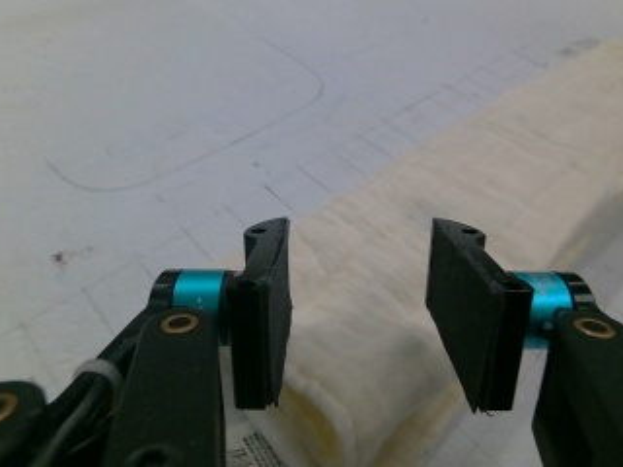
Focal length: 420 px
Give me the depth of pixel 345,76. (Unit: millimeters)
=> ~249 millimeters
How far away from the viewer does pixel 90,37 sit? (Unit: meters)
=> ~0.253 meters
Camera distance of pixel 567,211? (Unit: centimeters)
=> ~13.8 centimeters
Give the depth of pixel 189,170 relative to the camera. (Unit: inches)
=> ~7.3 inches
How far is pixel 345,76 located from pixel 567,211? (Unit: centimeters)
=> ~15.4 centimeters
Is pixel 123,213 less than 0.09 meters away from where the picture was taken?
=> No
